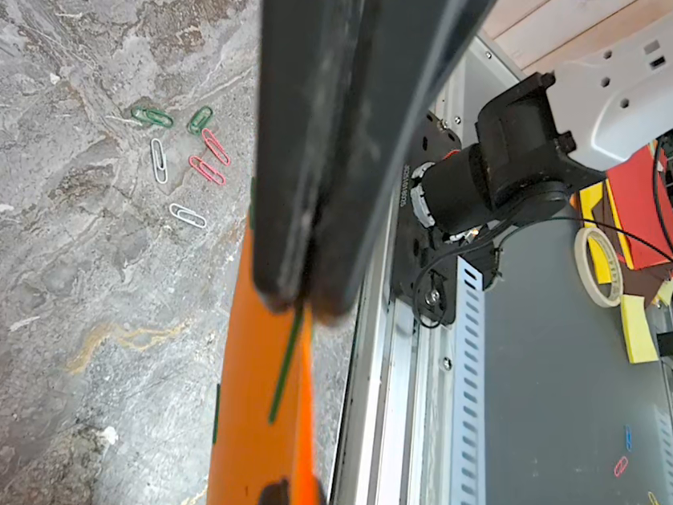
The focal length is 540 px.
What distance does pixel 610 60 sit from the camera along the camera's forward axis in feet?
1.173

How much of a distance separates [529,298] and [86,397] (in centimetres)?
43.7

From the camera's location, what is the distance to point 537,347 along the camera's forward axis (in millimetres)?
545

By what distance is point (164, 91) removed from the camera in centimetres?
32.9

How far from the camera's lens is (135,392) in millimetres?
272

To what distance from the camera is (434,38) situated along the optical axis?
0.062 metres

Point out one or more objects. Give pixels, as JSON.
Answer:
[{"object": "green clip", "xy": [285, 371]}]

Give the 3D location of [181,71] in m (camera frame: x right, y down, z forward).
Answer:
(-0.104, -0.113, 0.343)

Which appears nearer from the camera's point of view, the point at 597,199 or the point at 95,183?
the point at 95,183

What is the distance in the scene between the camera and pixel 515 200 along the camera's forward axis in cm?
40.9

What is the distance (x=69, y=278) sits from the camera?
262 mm

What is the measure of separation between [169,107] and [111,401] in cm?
16.7

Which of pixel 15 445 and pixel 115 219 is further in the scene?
pixel 115 219

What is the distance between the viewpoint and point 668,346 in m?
0.750

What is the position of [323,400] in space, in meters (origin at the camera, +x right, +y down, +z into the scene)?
(-0.010, 0.087, 0.356)

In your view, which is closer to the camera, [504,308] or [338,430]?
[338,430]

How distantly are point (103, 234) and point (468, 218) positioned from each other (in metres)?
0.279

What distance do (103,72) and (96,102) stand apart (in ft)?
0.067
